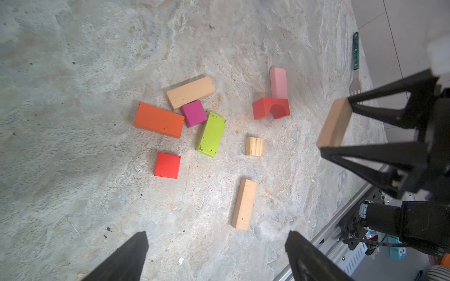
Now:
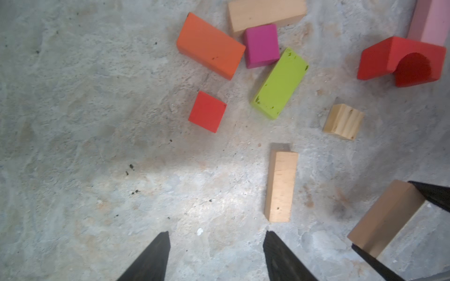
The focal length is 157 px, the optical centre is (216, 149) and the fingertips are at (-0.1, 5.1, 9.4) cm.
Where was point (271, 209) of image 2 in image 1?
[238, 221]
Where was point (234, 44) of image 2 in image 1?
[177, 116]
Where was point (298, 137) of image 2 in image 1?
[232, 163]
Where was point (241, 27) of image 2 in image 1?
[178, 105]
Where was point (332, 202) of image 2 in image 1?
[264, 198]
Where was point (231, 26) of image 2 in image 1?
[171, 105]
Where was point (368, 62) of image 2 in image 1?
[256, 110]
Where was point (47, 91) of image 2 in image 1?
[6, 188]
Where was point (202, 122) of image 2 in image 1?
[165, 173]
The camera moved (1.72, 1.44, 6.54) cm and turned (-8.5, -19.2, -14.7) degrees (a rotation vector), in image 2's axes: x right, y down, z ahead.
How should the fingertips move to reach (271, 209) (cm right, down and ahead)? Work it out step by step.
Match in image 1: (238, 221)
Lens distortion: small
Corrected for the turn = (238, 221) rotated by (8.5, 19.2, 14.7) degrees = (275, 209)
Shift in x = 275 - 271 = 4 px, too small to triangulate
Estimated depth ≈ 17.4 cm
Right of the camera ≈ 6.1 cm
Down from the camera ≈ 6.2 cm
Offset = (right, down, depth) - fingertips = (6.1, 6.2, 17.4) - (-0.1, 5.1, 9.4) = (6.2, 1.1, 8.0) cm
Between the fingers? no
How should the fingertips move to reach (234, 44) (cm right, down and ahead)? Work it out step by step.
Match in image 1: (177, 116)
Lens distortion: small, but non-square pixels can throw off triangulation
Estimated depth ≈ 15.0 cm
Right of the camera ≈ 1.7 cm
Down from the camera ≈ -9.4 cm
Offset = (right, down, depth) - fingertips = (1.7, -9.4, 15.0) - (-0.1, 5.1, 9.4) = (1.8, -14.5, 5.6) cm
Between the fingers? no
